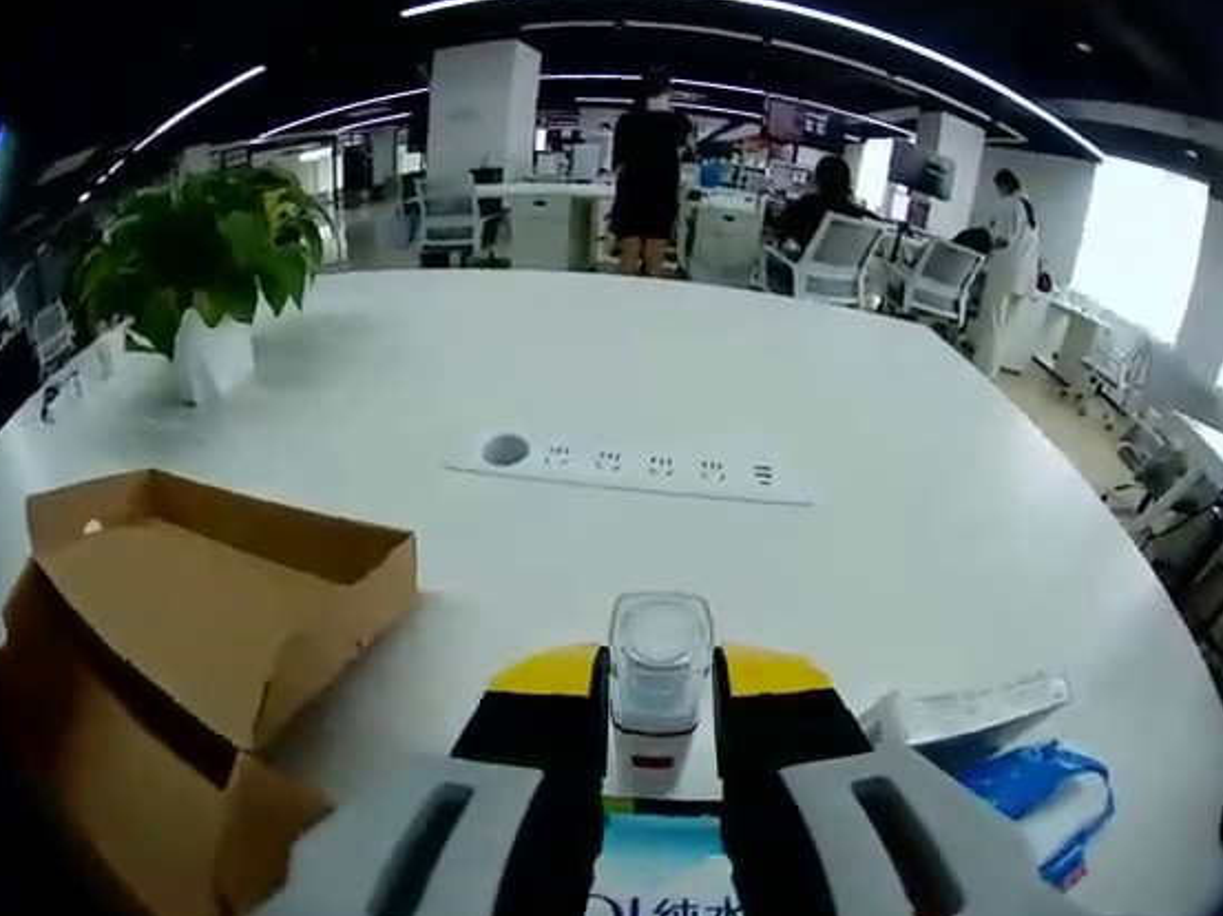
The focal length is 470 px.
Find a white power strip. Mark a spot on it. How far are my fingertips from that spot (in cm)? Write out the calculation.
Where the fingertips would meet: at (697, 633), depth: about 12.8 cm
White power strip: at (660, 472), depth: about 36.7 cm
Forward = object depth - fingertip depth = 36.7 - 12.8 = 23.9 cm
Right of the fingertips: about -1.0 cm
Down from the fingertips: about -3.2 cm
Distance = sqrt(forward^2 + right^2 + down^2) = sqrt(23.9^2 + (-1.0)^2 + (-3.2)^2) = 24.1 cm
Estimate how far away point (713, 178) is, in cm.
462.2
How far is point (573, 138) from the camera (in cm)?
506.5
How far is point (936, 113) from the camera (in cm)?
380.5
